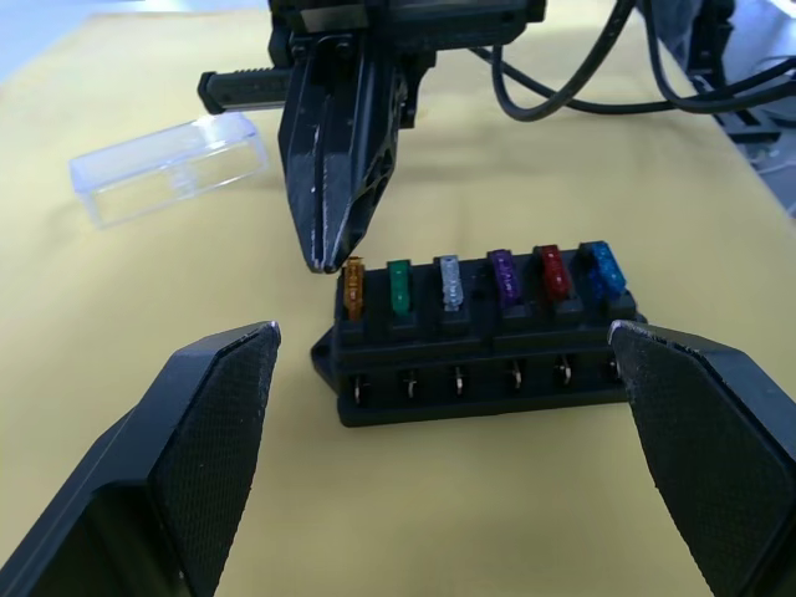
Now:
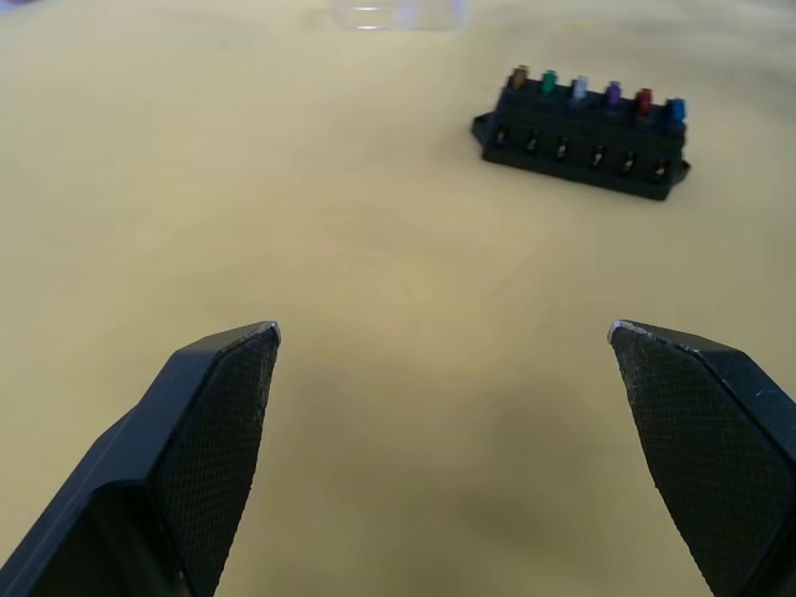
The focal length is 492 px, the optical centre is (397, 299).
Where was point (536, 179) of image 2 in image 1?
[436, 427]
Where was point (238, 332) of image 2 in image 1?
on the gripper
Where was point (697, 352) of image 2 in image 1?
on the gripper
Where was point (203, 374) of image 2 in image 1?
on the gripper
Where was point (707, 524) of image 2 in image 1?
on the gripper
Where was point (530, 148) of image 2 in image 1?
[411, 393]
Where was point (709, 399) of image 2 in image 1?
on the gripper
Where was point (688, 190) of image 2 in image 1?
hidden
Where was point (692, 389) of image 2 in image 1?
on the gripper
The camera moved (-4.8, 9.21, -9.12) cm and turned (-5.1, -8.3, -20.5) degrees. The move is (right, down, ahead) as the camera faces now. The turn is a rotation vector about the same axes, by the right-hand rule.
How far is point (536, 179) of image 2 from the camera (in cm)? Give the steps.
In image 1: (436, 427)
Lens distortion: small
With the camera's turn undone = (436, 427) rotated by (5.1, 8.3, 20.5) degrees = (466, 402)
Disparity in y = 402 - 179 = 223 px
Pixels from centre = 402 - 299 = 103 px
Depth = (focal length * move down - pixels from centre * move ahead) / disparity = (492 * 9.21 - 103 * (-9.12)) / 223 = (4531.32 - (-939.36)) / 223 = 5470.68 / 223 = 24.5 cm
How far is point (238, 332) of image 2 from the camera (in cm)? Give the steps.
In image 1: it moves with the camera, so can't triangulate
Depth by eye ≈ 9.1 cm
